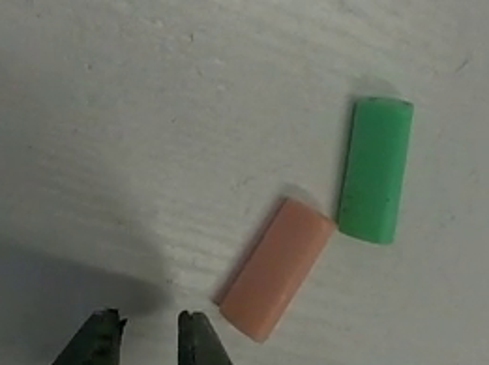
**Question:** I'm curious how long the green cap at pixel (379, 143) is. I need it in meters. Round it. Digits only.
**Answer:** 0.03

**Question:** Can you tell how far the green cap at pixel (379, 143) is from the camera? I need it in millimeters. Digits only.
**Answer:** 154

